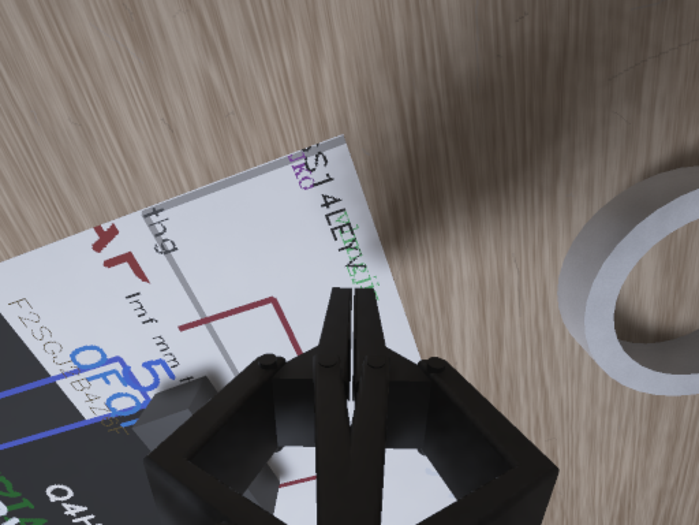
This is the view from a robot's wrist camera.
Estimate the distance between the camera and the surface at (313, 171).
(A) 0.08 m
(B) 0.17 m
B
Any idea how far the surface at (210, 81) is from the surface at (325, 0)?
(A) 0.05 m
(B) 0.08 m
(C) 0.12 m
A
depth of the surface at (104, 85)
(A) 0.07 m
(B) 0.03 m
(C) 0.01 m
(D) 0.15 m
D
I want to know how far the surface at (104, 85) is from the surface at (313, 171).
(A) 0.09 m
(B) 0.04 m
A
